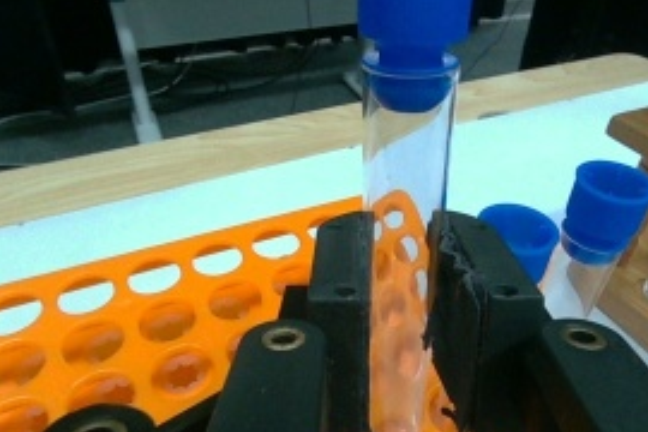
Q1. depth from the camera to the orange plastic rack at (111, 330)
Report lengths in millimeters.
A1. 167 mm.

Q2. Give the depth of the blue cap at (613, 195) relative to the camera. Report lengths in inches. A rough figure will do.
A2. 4 in.

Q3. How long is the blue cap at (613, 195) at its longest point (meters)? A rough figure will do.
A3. 0.02 m.

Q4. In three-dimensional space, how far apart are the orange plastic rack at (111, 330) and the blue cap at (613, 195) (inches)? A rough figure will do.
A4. 6 in.

